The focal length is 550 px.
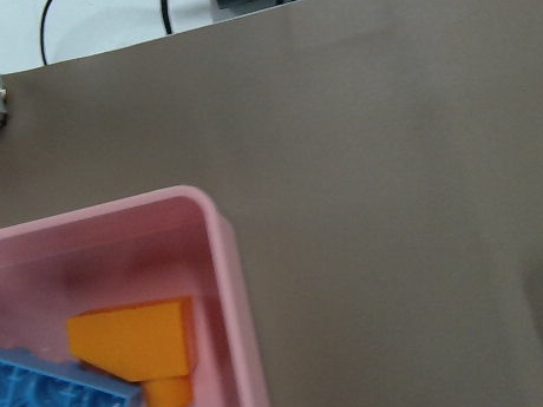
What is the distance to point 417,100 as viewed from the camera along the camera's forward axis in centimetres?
31.2

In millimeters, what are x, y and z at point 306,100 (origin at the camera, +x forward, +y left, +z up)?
(317, -20, 60)

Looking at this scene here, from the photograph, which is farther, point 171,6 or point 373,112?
point 171,6

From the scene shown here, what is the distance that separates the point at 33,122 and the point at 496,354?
29.8 centimetres

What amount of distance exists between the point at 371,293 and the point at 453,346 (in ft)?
0.169

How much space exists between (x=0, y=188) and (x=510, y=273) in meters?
0.300

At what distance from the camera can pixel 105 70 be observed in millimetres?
325

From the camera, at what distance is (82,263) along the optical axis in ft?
1.051

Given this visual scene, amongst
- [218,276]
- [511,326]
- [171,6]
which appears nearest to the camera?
[218,276]

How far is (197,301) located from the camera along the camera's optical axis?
12.38 inches

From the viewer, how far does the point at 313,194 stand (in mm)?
314

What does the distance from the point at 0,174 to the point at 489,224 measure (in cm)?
28.8

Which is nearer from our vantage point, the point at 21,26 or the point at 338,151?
the point at 338,151

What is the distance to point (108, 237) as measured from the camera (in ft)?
0.992

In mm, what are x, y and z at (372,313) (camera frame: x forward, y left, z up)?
(309, -56, -61)

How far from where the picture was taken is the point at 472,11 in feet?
1.022

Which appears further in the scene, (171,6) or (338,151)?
(171,6)

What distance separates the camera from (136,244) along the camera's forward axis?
318 mm

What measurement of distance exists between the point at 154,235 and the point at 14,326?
10.2cm

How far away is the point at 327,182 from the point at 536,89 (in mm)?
125

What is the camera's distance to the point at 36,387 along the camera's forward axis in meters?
0.294

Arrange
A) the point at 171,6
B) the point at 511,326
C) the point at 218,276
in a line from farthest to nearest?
the point at 171,6 > the point at 511,326 > the point at 218,276

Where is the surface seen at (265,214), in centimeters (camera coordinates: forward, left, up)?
(31.6, 0.4, -0.6)
